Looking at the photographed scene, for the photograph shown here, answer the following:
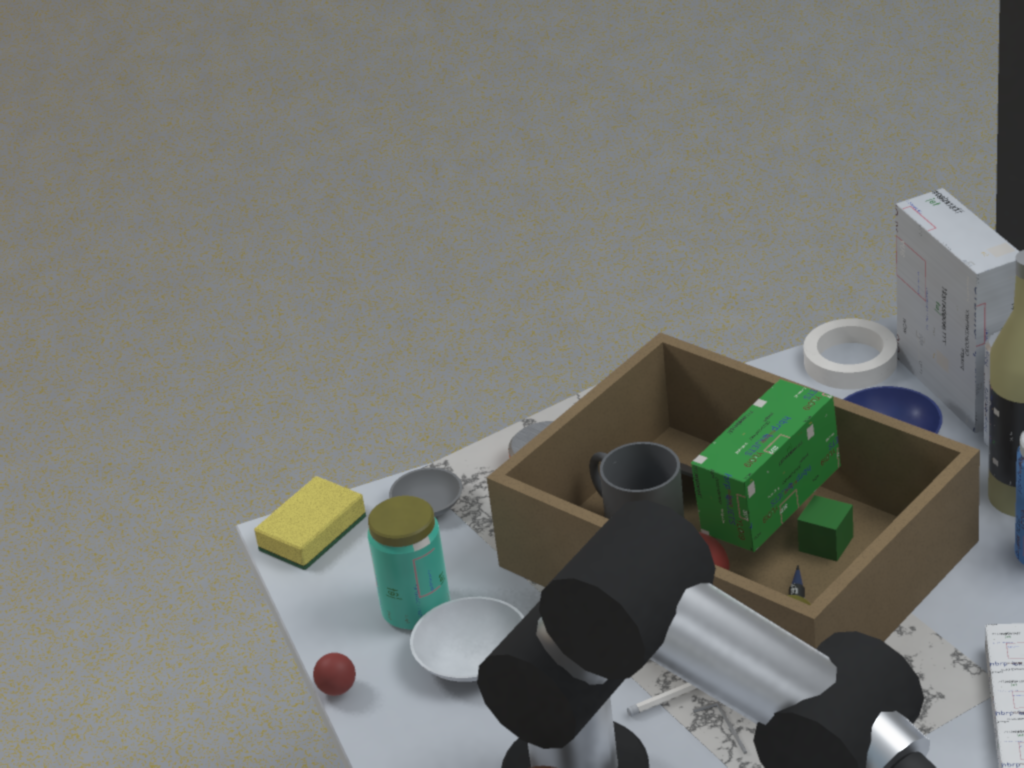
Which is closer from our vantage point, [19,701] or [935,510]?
[935,510]

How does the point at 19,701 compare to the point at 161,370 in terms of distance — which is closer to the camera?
the point at 19,701

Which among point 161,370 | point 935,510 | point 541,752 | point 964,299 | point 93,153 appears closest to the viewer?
point 541,752

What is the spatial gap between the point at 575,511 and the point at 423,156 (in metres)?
2.172

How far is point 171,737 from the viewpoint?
3286mm

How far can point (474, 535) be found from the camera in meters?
2.571

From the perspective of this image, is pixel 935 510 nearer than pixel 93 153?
Yes

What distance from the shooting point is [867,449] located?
249.3 centimetres

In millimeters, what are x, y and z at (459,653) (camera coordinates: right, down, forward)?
(-53, 272, 2417)

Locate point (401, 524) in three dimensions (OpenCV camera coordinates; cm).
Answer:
(-11.1, 14.1, 239.7)

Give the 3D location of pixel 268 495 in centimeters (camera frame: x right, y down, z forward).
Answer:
(-37.6, 17.2, 369.9)

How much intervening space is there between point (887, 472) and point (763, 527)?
17.1 cm

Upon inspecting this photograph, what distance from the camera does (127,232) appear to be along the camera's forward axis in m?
4.373

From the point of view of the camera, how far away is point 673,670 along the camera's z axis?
6.703 ft

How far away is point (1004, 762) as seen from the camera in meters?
2.180

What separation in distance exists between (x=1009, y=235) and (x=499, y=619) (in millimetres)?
805

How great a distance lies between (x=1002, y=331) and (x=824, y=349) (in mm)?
389

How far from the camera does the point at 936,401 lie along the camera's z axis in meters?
2.676

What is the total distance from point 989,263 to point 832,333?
11.75 inches

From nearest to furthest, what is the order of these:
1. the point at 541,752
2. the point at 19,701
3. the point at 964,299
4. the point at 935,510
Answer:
the point at 541,752 → the point at 935,510 → the point at 964,299 → the point at 19,701

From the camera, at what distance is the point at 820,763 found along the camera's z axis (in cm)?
204.0

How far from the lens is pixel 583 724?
6.931 ft

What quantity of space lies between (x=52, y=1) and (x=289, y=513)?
2.872 m
